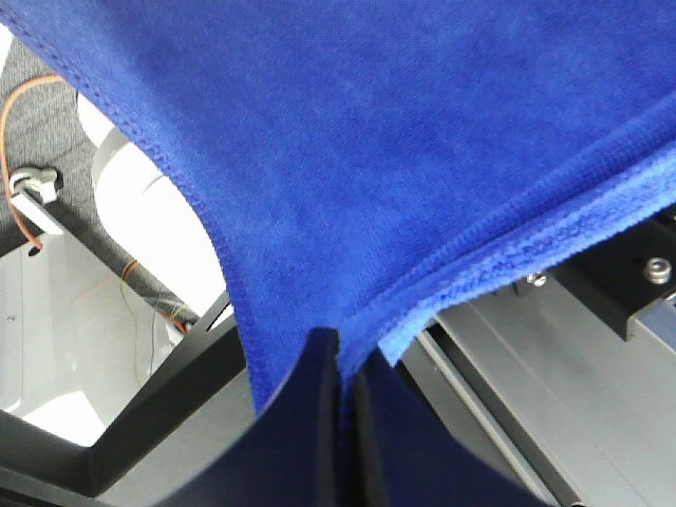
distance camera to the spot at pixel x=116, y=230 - 42.0 centimetres
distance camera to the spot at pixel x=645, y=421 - 28.2 centimetres
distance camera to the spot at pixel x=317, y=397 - 8.7 centimetres
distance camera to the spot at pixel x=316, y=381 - 9.2 centimetres
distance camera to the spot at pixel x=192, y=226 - 41.7 centimetres
